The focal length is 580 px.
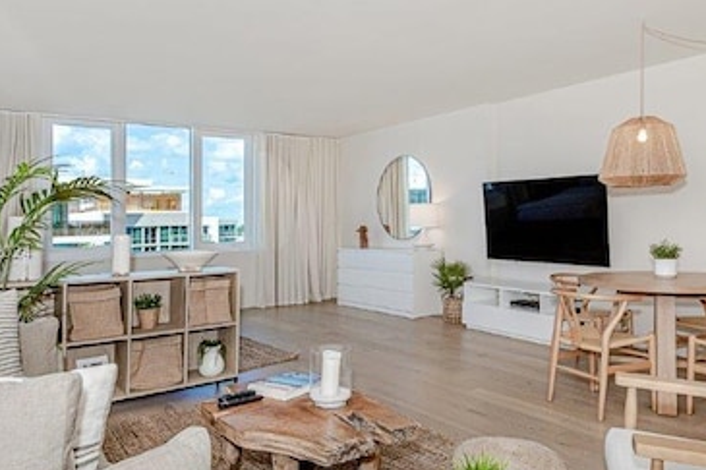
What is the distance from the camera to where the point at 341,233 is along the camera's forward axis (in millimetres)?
8702

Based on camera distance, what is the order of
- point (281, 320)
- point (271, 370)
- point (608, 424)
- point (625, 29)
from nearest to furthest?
point (608, 424), point (625, 29), point (271, 370), point (281, 320)

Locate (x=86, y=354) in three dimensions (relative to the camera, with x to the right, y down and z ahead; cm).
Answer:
(-164, 75, 373)

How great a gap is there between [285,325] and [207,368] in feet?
8.30

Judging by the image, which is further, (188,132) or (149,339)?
(188,132)

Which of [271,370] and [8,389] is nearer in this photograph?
[8,389]

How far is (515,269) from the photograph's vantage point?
20.3ft

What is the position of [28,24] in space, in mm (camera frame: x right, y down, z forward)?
(-2028, -1321, 3886)

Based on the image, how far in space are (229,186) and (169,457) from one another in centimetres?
719

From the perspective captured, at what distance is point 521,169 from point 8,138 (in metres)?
5.55

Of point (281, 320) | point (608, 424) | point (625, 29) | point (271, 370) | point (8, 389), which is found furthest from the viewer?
point (281, 320)

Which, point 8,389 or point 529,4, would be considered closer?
point 8,389

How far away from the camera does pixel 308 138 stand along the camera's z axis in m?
8.45

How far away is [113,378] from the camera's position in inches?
57.9

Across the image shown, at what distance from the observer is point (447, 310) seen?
6.45 m

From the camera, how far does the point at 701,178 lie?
14.9 ft

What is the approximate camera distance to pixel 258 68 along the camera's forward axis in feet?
16.1

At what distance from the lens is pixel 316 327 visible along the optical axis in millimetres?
6405

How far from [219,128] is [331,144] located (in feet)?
5.53

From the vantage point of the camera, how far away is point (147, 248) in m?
7.47

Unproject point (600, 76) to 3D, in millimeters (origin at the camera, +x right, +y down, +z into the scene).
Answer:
(2234, -1422, 5112)

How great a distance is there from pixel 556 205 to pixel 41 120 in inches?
223

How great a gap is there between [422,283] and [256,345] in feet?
7.44
